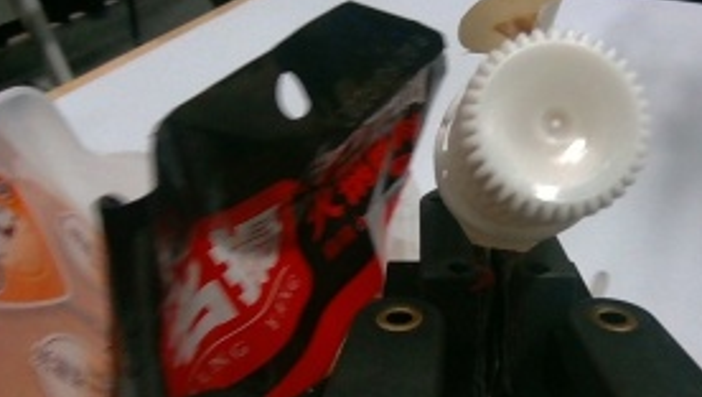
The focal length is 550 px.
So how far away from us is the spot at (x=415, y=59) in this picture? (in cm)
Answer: roughly 12.7 centimeters
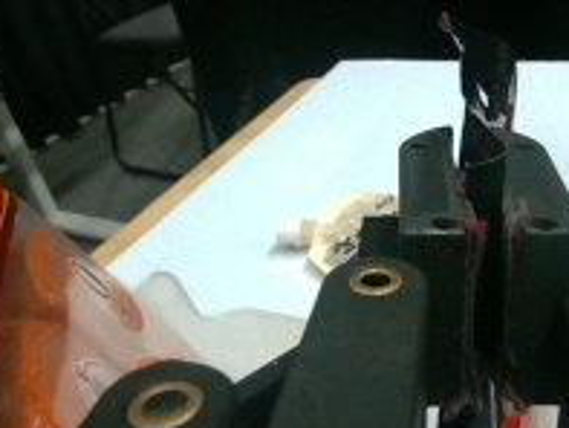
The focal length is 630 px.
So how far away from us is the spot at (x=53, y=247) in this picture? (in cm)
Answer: roughly 23.8 centimeters
